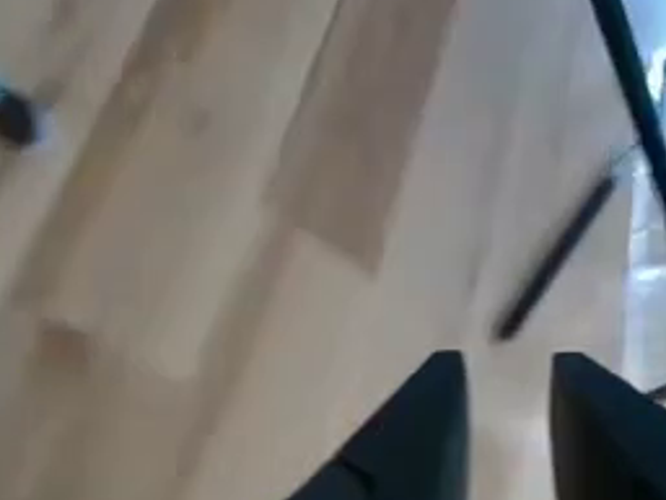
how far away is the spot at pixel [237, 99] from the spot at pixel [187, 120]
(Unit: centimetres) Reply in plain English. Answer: The straight-line distance between the spot at pixel [187, 120] and the spot at pixel [237, 99] is 1.7 centimetres.
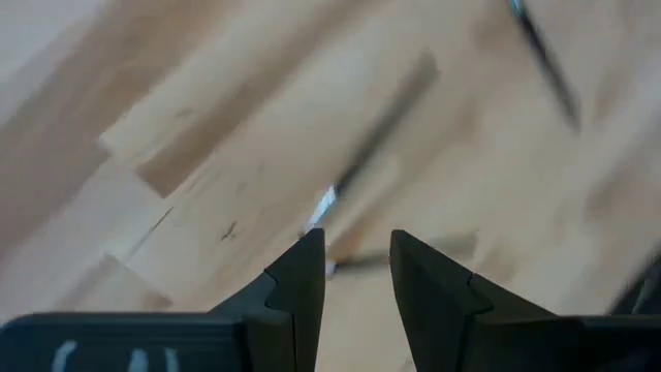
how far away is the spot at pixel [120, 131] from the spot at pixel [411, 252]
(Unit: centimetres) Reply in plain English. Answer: The straight-line distance between the spot at pixel [411, 252] and the spot at pixel [120, 131] is 16.2 centimetres.
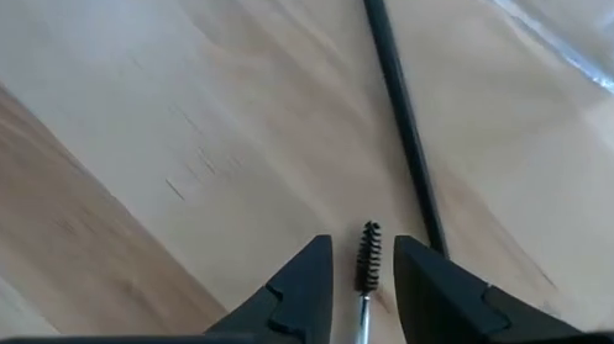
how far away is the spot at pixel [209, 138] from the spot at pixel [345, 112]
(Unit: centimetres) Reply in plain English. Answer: The straight-line distance between the spot at pixel [345, 112] and the spot at pixel [209, 138] is 4.4 centimetres.
